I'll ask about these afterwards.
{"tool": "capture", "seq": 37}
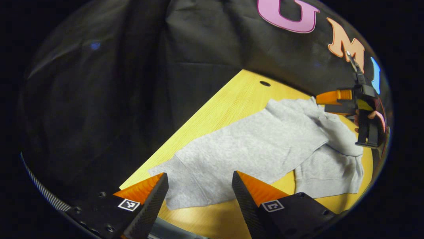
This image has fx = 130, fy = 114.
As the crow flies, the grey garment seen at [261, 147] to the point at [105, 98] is 0.466 metres.
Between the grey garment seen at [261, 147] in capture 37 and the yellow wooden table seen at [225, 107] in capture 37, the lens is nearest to the grey garment.
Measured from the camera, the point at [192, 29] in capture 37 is 0.450 metres away.
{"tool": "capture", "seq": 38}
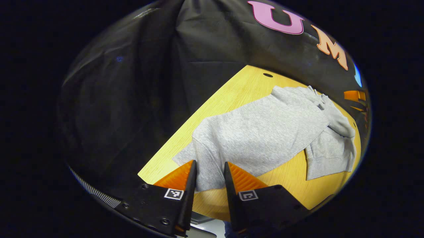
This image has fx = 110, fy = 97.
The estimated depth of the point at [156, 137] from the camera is 0.502 metres.
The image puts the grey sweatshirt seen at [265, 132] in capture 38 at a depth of 0.180 metres.
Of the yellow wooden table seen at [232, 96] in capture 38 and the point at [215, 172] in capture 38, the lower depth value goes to the point at [215, 172] in capture 38.
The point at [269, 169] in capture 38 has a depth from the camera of 0.135 metres.
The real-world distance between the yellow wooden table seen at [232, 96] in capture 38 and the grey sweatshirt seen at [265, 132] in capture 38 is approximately 0.146 metres.
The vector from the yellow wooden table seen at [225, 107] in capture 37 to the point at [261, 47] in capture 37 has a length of 0.432 metres.
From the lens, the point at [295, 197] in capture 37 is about 0.064 metres away.
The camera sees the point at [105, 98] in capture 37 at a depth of 0.302 metres.
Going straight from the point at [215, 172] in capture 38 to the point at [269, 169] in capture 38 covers 0.089 metres.
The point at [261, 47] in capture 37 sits 0.471 metres from the camera.
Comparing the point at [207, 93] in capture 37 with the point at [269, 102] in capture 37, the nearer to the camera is the point at [269, 102] in capture 37.
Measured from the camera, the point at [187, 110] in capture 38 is 0.749 metres away.
